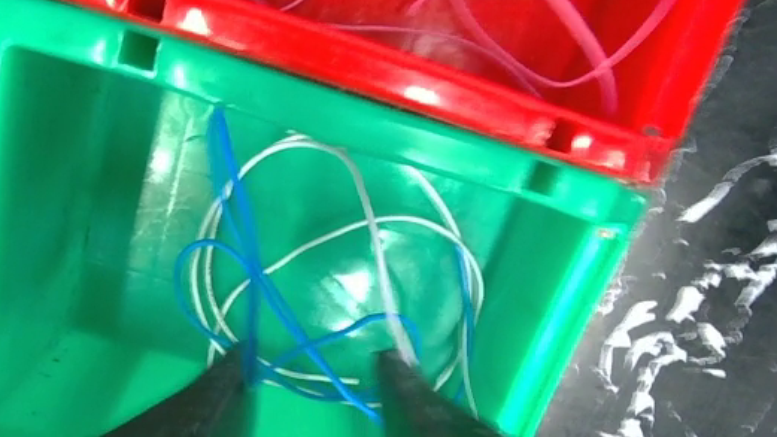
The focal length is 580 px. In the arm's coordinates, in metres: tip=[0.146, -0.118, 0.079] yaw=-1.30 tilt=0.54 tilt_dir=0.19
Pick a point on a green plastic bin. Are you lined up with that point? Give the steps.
Green plastic bin: pixel (79, 190)
Going straight down, the gripper lands at: (308, 279)
Gap right in the picture ≈ -0.073 m
Gap up in the picture ≈ 0.035 m
Picture right, in the arm's axes = (cos(yaw), sin(yaw)) = (cos(-1.30), sin(-1.30)) = (0.267, -0.964)
Picture up, in the arm's axes = (-sin(yaw), cos(yaw)) = (0.964, 0.267)
Move = gap right · picture right + gap up · picture up = -0.073 · (0.267, -0.964) + 0.035 · (0.964, 0.267) = (0.014, 0.080) m
Target = tip + move = (0.146, -0.118) + (0.014, 0.080) = (0.160, -0.038) m
Length of the move = √(0.014² + 0.080²) = 0.081 m
Lined up (within 0.02 m)? 0.081 ≥ 0.02, so no
